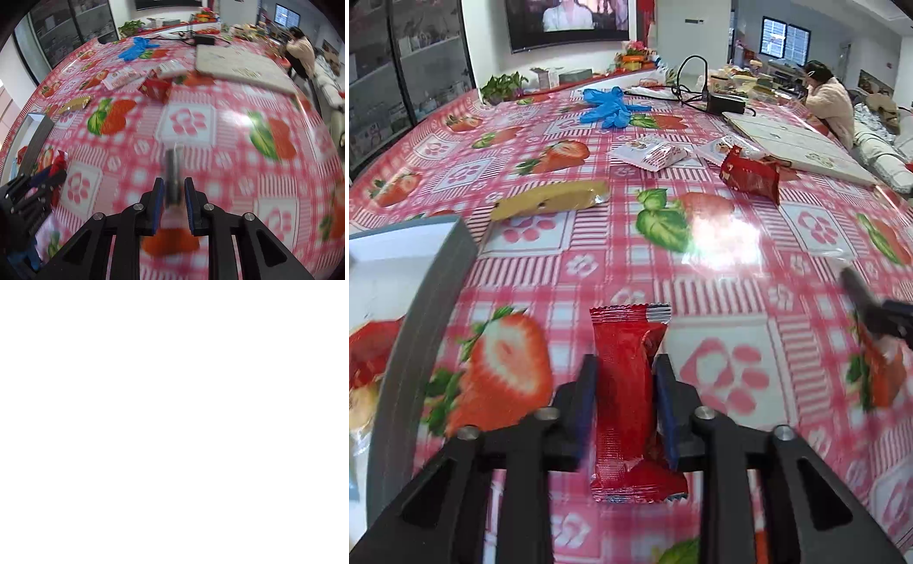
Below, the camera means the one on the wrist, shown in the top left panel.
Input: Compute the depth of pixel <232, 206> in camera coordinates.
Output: Approximately 11.9 centimeters.
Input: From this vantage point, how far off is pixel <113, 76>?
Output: 22.7 centimeters or so.
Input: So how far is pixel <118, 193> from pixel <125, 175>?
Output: It's about 2.3 centimeters.
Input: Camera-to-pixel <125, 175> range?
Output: 14.4 centimeters, roughly.
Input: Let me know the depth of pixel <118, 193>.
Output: It's roughly 13.4 centimeters from the lens.
